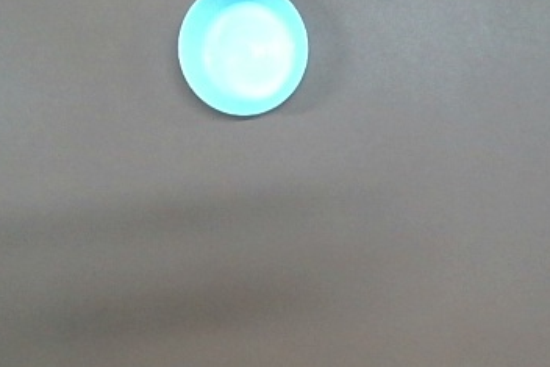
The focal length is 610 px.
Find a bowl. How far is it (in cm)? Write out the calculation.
Location: (241, 41)
Edges: (178, 48), (307, 48)
Span in pixels = 307 - 178 = 129 px
Physical span ≈ 12.2 cm
Depth = focal length * physical span / span in pixels = 610 * 12.2 / 129 = 57.7 cm
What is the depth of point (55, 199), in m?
0.63
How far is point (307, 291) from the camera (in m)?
0.65
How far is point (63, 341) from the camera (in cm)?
66.9
